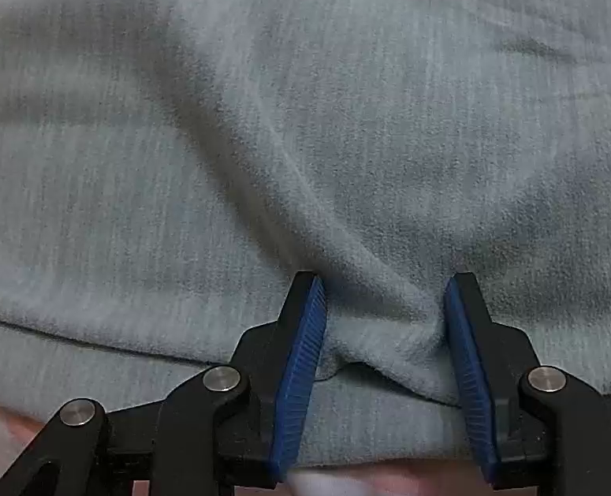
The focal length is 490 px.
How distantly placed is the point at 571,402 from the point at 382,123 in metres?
0.079

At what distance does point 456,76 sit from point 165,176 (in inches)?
3.22

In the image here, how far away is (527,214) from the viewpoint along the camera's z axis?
10.1cm

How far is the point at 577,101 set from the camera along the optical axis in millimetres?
108

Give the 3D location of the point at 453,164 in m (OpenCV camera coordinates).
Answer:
(0.035, -0.020, 0.111)

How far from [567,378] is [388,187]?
6.0 centimetres

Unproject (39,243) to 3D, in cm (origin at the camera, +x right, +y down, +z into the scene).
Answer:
(-7.8, 0.2, 12.7)

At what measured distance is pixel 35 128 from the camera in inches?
5.29

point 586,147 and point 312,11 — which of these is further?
point 312,11

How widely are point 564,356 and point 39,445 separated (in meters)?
0.106

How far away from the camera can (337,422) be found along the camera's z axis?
0.343 feet

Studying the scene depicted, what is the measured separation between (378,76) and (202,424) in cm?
9.4

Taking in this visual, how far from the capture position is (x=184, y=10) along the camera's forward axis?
121 mm

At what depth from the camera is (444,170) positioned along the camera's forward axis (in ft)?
0.365

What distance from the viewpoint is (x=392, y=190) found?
0.370 ft

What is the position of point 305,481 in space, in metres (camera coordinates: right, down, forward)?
(-0.002, 0.053, 0.101)

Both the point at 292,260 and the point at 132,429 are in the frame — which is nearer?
the point at 132,429

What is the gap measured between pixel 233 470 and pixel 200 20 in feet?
0.363

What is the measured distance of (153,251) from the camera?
12.1 cm

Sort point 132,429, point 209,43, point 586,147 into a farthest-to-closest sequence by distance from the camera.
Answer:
point 209,43
point 586,147
point 132,429

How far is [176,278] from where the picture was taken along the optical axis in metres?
0.119

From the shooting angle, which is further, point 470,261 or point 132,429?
point 470,261

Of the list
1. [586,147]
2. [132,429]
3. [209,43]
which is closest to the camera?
[132,429]
